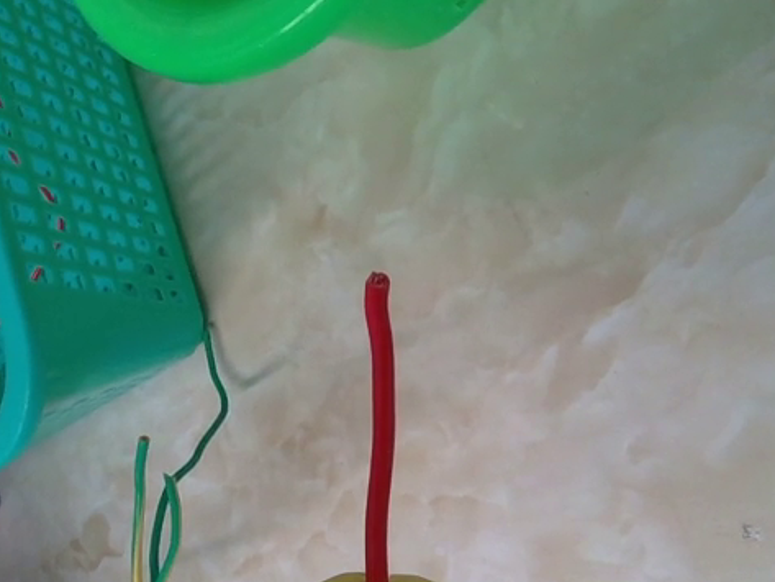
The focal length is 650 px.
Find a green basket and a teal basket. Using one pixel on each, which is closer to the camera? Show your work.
Green basket: pixel (190, 22), depth ~ 14.7 cm
Teal basket: pixel (23, 279), depth ~ 18.1 cm
Depths: 14.7 < 18.1
Closer: green basket
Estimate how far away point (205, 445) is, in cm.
29.2
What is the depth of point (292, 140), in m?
0.254
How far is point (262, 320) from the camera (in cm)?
26.9
